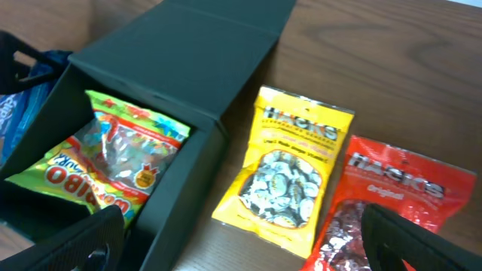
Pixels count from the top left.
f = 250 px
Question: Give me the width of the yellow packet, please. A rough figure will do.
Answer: 4 inches

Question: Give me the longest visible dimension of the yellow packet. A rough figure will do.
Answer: 7 inches

